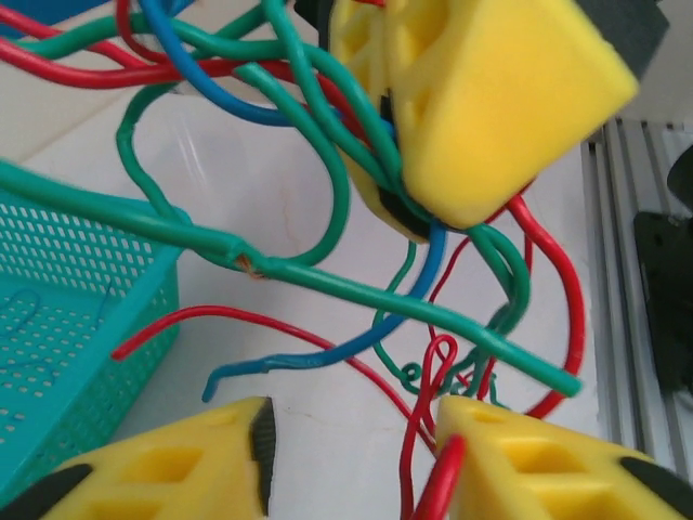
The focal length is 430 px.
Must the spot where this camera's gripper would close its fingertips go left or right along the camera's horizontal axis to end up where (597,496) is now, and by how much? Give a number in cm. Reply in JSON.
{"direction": "right", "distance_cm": 3.3}

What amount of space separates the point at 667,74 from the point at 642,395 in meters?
0.435

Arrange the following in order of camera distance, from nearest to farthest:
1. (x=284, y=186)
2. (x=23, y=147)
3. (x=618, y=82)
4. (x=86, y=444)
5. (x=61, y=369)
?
(x=618, y=82)
(x=86, y=444)
(x=61, y=369)
(x=284, y=186)
(x=23, y=147)

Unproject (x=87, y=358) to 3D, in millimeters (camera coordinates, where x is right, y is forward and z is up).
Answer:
(-137, 223, -52)

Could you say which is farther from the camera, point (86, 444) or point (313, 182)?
point (313, 182)

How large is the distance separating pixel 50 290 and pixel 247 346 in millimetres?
204

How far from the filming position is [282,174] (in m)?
0.517

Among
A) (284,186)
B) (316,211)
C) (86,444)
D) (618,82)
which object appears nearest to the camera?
(618,82)

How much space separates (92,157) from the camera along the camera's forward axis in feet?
1.865

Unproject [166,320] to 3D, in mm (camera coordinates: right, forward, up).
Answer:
(-126, 296, -42)

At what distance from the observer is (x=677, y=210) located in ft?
1.433

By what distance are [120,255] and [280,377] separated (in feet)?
0.535

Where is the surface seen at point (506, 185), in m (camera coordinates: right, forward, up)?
(0.026, 0.068, 0.012)

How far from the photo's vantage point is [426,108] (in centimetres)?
6.8

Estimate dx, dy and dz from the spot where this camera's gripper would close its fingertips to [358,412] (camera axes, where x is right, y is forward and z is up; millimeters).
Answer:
(7, 209, -74)

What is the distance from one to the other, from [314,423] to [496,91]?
10.95 inches

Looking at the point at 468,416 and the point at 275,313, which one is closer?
the point at 468,416

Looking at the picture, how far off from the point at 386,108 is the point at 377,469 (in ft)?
0.841

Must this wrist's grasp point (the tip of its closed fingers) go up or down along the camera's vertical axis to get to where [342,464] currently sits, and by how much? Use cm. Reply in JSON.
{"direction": "down", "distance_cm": 10.0}

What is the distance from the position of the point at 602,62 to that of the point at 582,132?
0.033 feet

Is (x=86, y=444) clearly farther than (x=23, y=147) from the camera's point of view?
No

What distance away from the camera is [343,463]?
0.279 m

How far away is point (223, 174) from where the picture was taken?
52.4 centimetres

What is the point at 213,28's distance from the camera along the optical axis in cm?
68.0

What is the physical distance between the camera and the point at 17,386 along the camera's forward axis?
0.326 metres

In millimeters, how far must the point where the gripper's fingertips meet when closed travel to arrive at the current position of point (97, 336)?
196

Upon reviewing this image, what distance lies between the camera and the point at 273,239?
0.436 metres
